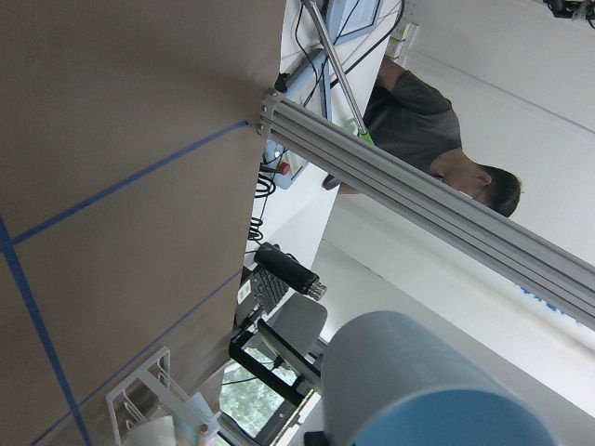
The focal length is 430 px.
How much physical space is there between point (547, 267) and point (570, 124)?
203.0cm

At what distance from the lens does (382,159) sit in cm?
56.8

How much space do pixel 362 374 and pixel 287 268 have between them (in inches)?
41.95

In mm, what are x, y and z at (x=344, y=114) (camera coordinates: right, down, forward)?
(132, -314, 1226)

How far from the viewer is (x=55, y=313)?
51.0cm

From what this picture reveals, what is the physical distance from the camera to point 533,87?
2156mm

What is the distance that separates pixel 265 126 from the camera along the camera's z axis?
64.5 cm

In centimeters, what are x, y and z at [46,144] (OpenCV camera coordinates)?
(-22.2, -7.2, 38.1)

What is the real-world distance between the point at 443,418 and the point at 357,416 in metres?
0.05

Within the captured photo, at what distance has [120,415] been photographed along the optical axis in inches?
32.53

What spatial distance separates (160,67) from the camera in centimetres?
44.1

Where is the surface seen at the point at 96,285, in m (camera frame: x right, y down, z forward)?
(-0.255, 0.076, 0.547)

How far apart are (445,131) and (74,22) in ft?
4.61

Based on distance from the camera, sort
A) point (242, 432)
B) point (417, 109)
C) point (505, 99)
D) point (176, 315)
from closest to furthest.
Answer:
point (176, 315), point (242, 432), point (417, 109), point (505, 99)

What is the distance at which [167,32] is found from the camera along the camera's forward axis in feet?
1.39

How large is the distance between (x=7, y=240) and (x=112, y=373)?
1.266 feet

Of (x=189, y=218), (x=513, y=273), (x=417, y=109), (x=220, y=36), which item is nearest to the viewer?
(x=220, y=36)

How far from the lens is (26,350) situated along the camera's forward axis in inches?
19.87

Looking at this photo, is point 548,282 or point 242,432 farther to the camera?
point 242,432

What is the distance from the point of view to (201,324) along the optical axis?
920mm

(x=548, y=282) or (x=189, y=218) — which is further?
(x=189, y=218)

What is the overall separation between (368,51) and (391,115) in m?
0.52

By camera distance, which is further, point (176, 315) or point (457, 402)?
point (176, 315)
